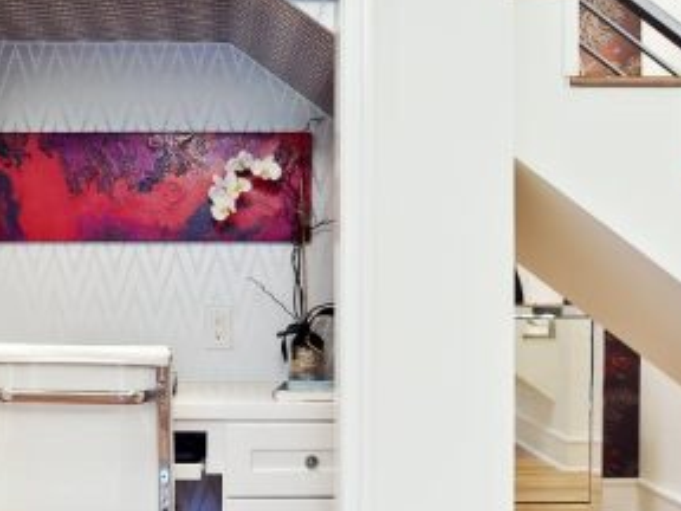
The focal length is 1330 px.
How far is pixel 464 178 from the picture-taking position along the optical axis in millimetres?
2793

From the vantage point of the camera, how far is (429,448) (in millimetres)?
2761

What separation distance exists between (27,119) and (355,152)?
1.64m

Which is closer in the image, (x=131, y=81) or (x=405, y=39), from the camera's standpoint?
(x=405, y=39)

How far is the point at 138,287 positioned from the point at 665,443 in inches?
117

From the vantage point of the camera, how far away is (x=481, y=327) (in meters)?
2.79

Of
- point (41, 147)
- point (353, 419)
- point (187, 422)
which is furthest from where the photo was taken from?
point (41, 147)

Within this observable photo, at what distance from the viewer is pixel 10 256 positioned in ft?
13.3

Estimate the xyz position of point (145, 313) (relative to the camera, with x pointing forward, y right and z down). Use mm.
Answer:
(4065, -600, 178)

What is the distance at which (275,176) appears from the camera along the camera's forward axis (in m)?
4.05

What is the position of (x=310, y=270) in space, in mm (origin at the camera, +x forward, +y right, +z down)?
(4099, -93, 49)

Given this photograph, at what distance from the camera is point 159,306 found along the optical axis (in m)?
4.07

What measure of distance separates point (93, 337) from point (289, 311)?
608mm

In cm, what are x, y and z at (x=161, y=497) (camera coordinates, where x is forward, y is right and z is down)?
(314, -43, 58)

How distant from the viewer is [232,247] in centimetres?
409

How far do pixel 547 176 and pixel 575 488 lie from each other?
3427 millimetres

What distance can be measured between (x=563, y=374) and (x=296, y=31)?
10.7 feet

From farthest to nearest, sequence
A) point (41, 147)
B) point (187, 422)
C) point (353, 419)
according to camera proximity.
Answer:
point (41, 147), point (187, 422), point (353, 419)

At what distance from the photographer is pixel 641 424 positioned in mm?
6369

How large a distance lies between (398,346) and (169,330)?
1.45m

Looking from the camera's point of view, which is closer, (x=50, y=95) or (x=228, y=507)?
(x=228, y=507)

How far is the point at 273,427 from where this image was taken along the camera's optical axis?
339cm

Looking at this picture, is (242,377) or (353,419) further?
(242,377)
